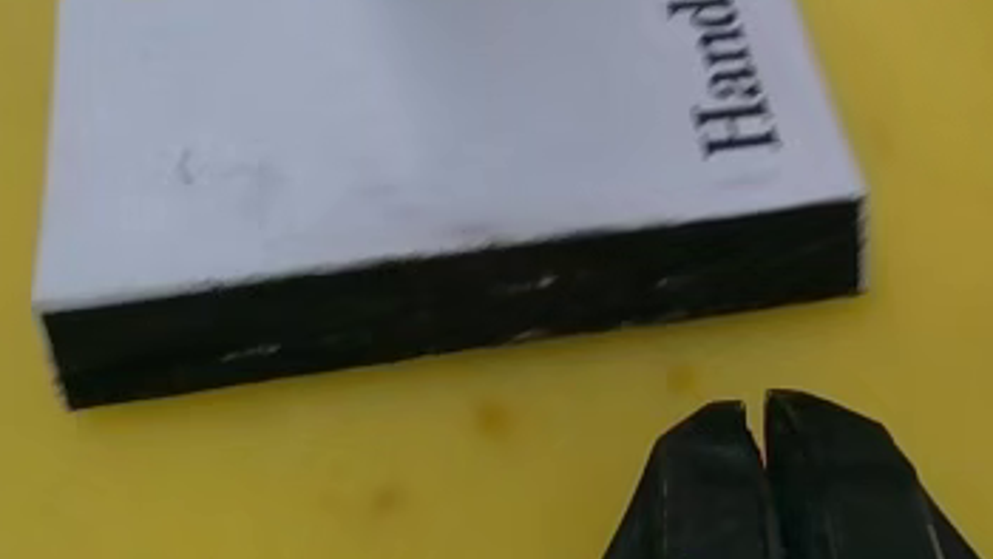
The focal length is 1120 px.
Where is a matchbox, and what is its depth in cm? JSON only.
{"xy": [444, 66], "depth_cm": 12.5}
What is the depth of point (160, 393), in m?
0.113
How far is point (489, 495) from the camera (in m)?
0.112
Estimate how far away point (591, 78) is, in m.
0.126
